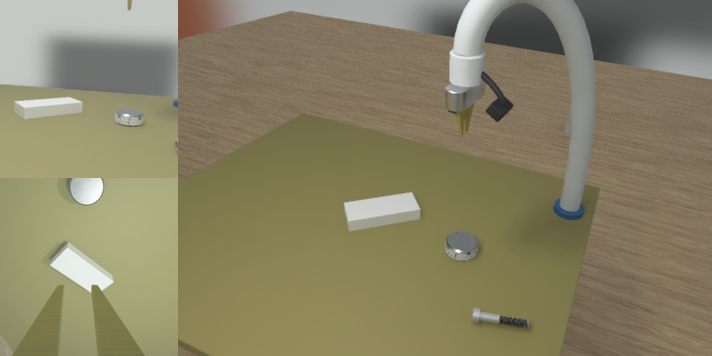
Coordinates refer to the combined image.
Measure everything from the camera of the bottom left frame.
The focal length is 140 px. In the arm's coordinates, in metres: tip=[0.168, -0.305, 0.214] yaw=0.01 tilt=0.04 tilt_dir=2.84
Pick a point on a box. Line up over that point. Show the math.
Box: pixel (81, 268)
Spot straight below the gripper: (81, 198)
Error right in the picture ~ 0.001 m
Error up in the picture ~ -0.216 m
Picture right, in the arm's axes = (cos(yaw), sin(yaw)) = (cos(0.01), sin(0.01)) = (1.000, 0.010)
Picture up, in the arm's axes = (-sin(yaw), cos(yaw)) = (-0.010, 1.000)
Move = error right * picture right + error up * picture up = 0.001 * (1.000, 0.010) + (-0.216) * (-0.010, 1.000) = (0.003, -0.216) m
New position = tip + move = (0.168, -0.305) + (0.003, -0.216) = (0.171, -0.521) m
Distance to move = sqrt(0.003**2 + (-0.216)**2) = 0.216 m
Lined up before the move (within 0.02 m)? 0.216 >= 0.02, so no
